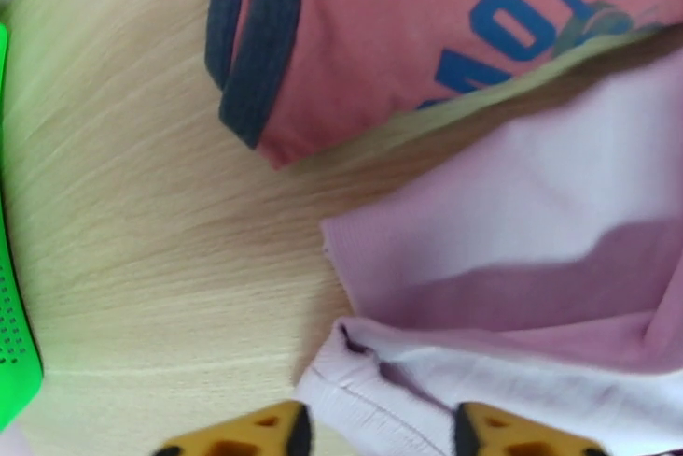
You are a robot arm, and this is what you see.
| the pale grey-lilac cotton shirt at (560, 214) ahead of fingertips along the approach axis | 48 millimeters. |
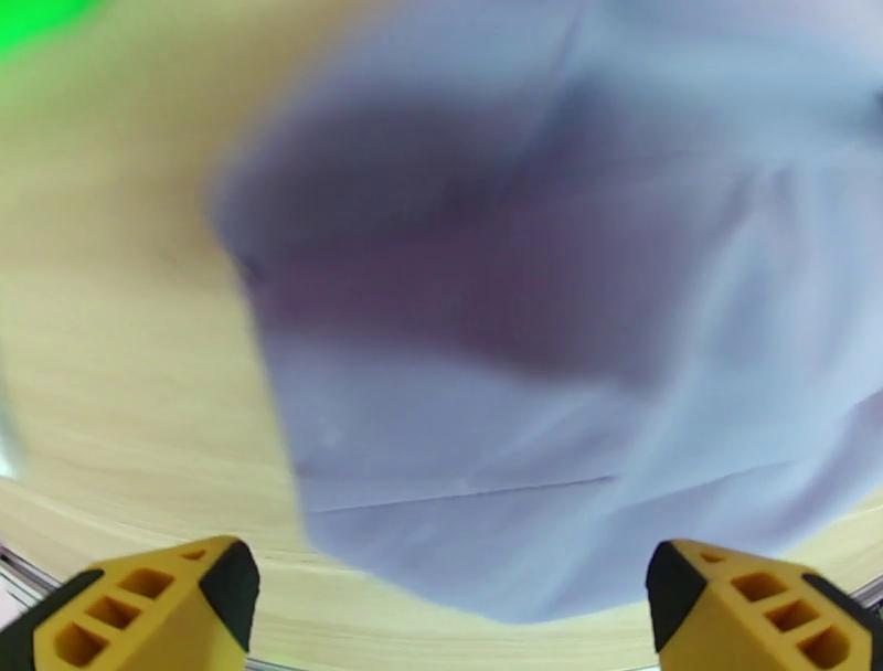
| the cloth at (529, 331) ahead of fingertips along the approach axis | 89 millimeters. |
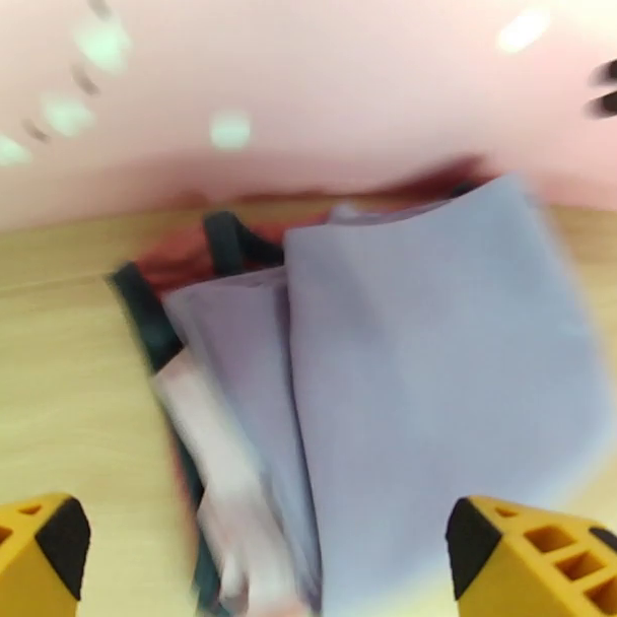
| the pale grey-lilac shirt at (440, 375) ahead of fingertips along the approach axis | 116 millimeters. |
